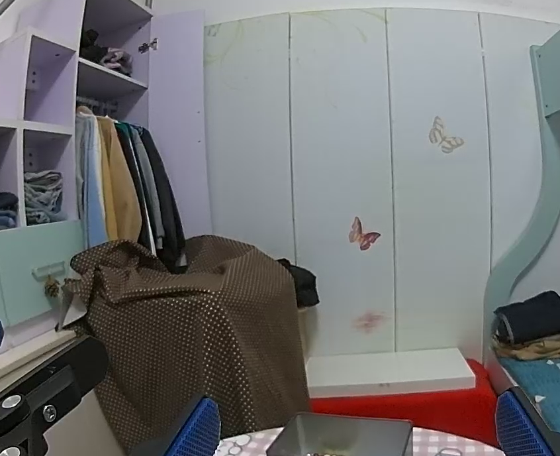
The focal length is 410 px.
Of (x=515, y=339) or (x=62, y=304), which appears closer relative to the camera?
(x=62, y=304)

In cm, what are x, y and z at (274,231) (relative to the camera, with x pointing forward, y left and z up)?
(170.9, 2.4, -1.5)

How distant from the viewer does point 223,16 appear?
5.597 feet

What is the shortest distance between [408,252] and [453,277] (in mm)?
218

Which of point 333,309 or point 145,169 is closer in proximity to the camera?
point 145,169

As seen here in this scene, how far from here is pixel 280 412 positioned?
1.082 meters

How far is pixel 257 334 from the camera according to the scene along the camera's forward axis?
1.075 meters

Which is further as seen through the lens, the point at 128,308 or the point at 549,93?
the point at 549,93

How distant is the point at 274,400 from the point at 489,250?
106.2 centimetres

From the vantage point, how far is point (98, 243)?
122.2 cm

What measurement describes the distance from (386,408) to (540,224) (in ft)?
3.210

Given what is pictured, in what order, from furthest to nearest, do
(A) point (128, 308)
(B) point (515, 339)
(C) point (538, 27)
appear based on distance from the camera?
(C) point (538, 27)
(B) point (515, 339)
(A) point (128, 308)

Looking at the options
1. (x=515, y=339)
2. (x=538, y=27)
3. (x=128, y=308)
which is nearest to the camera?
(x=128, y=308)

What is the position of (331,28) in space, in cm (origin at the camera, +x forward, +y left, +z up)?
(161.0, -18.6, 86.6)

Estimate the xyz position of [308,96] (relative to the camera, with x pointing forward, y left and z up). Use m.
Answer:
(1.646, -0.103, 0.549)

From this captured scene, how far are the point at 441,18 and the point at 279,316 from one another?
1385 millimetres

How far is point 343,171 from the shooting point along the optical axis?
5.365 feet

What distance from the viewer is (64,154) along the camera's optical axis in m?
1.217

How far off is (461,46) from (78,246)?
1621mm

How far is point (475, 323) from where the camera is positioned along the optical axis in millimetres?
1545

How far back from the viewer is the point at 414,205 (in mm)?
1580

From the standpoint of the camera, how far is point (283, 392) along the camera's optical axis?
1165 mm

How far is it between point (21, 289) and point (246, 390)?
66.7 cm
